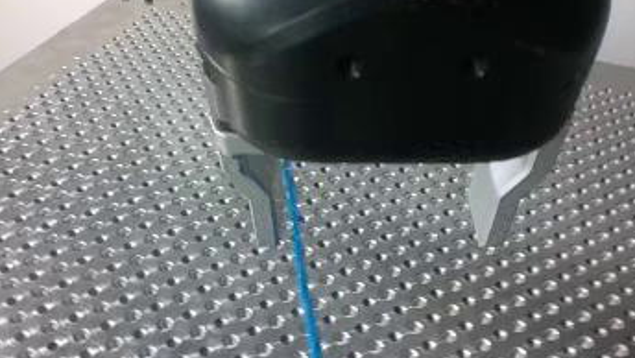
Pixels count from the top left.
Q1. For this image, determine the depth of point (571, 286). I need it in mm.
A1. 366 millimetres from the camera.

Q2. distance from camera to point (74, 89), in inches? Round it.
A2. Estimated at 20 inches.

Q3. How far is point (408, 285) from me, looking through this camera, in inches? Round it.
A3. Estimated at 14 inches.

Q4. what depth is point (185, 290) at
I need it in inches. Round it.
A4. It's roughly 14 inches from the lens.

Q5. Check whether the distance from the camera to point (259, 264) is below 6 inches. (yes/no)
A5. No

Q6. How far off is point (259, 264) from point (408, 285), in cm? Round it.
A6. Approximately 10 centimetres.

